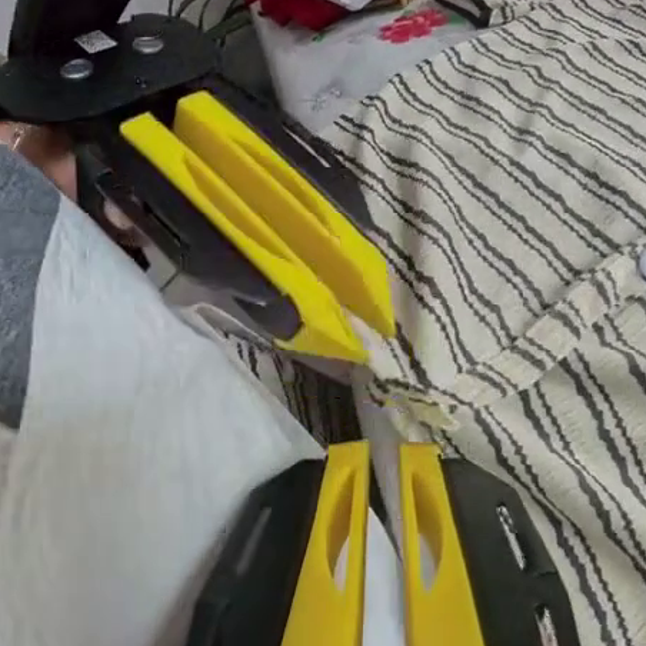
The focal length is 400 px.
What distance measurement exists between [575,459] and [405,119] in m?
0.318

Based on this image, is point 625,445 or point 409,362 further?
point 409,362

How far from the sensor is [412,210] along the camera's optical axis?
297 mm

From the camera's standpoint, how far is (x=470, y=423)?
21.0cm

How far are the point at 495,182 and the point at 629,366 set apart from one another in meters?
0.163

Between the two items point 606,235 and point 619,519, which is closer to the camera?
point 619,519

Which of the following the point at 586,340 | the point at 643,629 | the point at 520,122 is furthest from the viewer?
the point at 520,122

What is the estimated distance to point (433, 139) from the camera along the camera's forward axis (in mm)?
326

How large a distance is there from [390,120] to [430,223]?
0.146 m

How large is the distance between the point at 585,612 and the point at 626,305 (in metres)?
0.172

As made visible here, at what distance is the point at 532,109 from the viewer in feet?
0.976

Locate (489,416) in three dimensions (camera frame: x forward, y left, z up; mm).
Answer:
(206, -92, -48)

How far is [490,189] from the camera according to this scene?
27.8 cm

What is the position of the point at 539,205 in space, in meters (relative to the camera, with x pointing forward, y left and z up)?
(0.255, -0.142, 0.089)

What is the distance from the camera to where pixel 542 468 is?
178 mm

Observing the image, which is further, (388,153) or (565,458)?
(388,153)

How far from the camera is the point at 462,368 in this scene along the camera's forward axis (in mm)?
222

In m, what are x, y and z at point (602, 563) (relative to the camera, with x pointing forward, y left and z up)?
(0.144, -0.141, -0.110)

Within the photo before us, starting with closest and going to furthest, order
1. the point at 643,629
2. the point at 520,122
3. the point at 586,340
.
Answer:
the point at 643,629, the point at 586,340, the point at 520,122

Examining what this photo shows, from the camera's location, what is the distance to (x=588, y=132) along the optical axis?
10.36 inches

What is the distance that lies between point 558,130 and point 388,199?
14.5cm

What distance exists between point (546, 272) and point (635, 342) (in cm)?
6.9

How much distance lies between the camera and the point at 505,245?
0.250 meters
